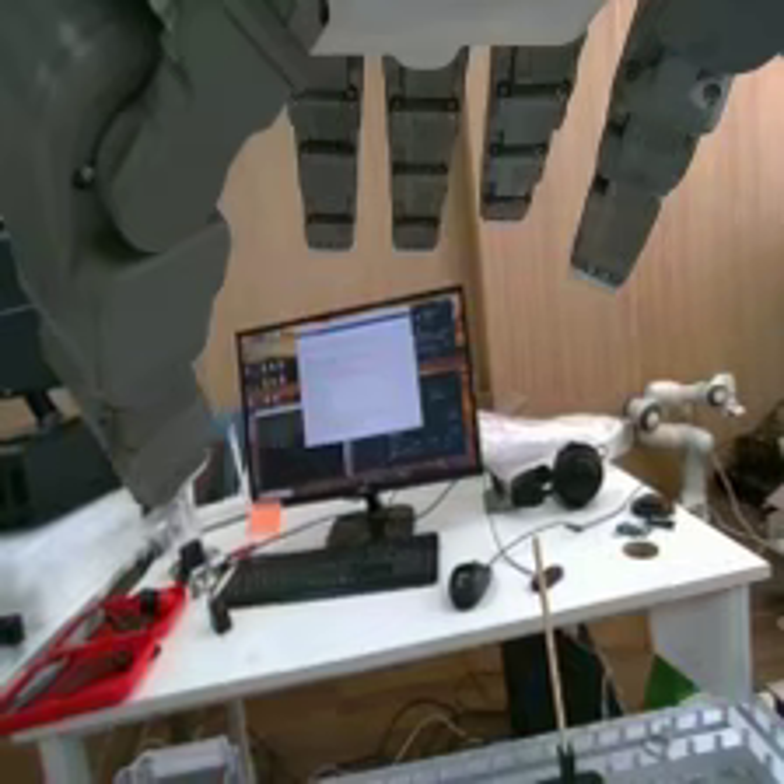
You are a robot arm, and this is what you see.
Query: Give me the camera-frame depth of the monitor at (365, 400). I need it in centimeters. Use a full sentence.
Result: The monitor at (365, 400) sits 109.7 centimeters from the camera.
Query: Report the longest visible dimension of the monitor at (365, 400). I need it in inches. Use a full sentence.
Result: Tip to tip, the monitor at (365, 400) measures about 20.8 inches.
